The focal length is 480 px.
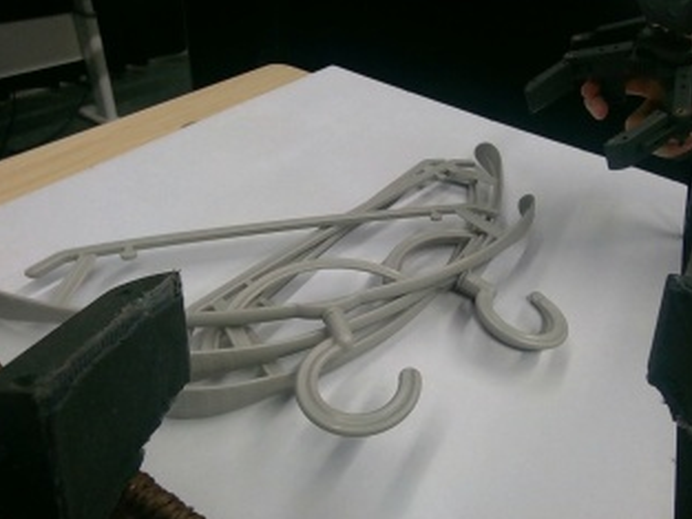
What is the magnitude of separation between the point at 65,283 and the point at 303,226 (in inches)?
6.88

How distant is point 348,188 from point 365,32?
2.876ft

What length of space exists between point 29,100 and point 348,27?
1.514 meters

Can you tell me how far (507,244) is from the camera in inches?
15.72

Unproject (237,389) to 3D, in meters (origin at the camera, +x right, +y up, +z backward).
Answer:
(-0.061, -0.074, -0.274)

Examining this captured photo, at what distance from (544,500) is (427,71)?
104.8 centimetres

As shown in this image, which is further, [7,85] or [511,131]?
[7,85]

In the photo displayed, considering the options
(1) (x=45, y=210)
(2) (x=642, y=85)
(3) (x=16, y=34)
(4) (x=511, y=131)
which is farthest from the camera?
(3) (x=16, y=34)

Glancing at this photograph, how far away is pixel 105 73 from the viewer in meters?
1.822

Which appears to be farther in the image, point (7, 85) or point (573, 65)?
point (7, 85)

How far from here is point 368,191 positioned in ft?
1.566

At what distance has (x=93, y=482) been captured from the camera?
65 millimetres

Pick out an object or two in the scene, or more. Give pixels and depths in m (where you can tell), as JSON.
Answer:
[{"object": "white tabletop", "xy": [525, 433], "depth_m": 0.278}, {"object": "hangers", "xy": [350, 292]}]

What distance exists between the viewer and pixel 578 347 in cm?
33.5

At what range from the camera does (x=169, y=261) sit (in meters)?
0.368

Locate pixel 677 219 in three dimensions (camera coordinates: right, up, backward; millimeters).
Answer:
(352, 42, -484)

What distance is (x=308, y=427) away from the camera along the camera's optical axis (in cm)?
27.1

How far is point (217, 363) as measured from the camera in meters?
0.286
